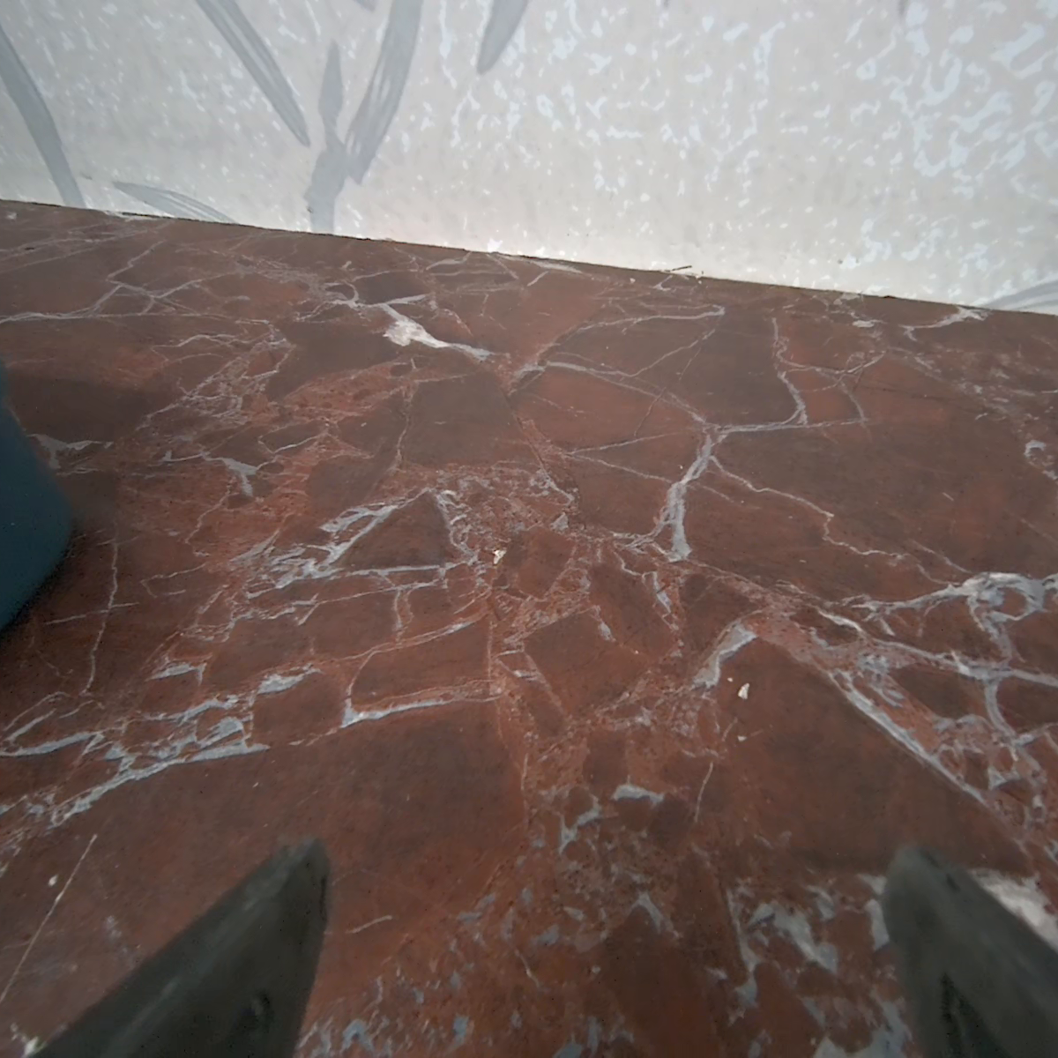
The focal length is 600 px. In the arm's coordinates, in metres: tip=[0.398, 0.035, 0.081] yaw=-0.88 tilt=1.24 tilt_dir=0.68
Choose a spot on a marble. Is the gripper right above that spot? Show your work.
Marble: pixel (613, 592)
Spot straight below the gripper: (599, 974)
Offset right in the image ≈ 0.004 m
Offset up in the image ≈ 0.111 m
Image right, in the arm's axes = (cos(yaw), sin(yaw)) = (cos(-0.88), sin(-0.88)) = (0.637, -0.771)
Image up, in the arm's axes = (-sin(yaw), cos(yaw)) = (0.771, 0.637)
Move = offset right × image right + offset up × image up = 0.004 × (0.637, -0.771) + 0.111 × (0.771, 0.637) = (0.088, 0.068) m
Target = tip + move = (0.398, 0.035) + (0.088, 0.068) = (0.486, 0.103) m
Distance to move = √(0.088² + 0.068²) = 0.111 m
Lined up (within 0.02 m)? 0.111 ≥ 0.02, so no
